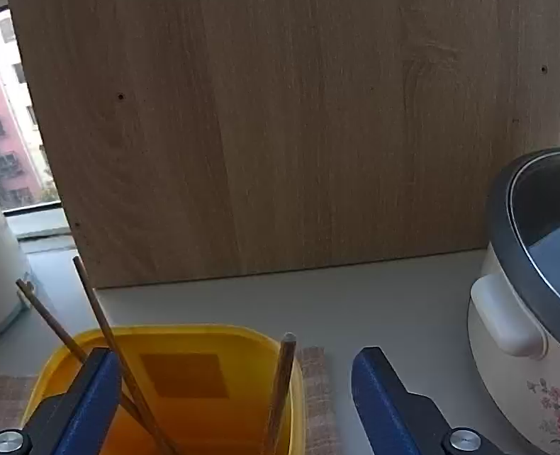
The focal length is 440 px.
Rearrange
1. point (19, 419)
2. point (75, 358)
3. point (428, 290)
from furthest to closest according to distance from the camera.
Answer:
point (428, 290)
point (19, 419)
point (75, 358)

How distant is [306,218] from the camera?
430mm

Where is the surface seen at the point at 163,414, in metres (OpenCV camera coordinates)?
(-0.080, 0.132, 0.280)

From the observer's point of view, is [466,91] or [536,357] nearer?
[536,357]

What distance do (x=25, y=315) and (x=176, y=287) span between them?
0.182 meters

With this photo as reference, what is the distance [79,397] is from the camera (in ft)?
0.278

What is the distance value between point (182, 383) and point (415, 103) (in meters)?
0.306

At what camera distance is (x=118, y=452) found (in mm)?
262

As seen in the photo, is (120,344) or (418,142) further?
(418,142)

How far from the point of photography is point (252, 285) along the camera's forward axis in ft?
1.473

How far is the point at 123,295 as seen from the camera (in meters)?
0.449

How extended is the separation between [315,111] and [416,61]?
104 mm

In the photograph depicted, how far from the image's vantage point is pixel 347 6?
1.084 feet

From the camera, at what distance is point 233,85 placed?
1.178ft

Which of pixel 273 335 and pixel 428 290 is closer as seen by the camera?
pixel 273 335

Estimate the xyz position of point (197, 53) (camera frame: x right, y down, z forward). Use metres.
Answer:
(-0.067, -0.147, 0.342)

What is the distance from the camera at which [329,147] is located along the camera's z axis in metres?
0.394

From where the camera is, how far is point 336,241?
44.7 cm

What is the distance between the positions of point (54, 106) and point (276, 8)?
0.217 meters

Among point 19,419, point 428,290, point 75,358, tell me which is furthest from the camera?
point 428,290

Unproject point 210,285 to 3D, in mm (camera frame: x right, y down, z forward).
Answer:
(-72, 61, 452)

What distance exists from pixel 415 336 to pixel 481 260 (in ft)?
0.456

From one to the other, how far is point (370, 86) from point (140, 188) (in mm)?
232
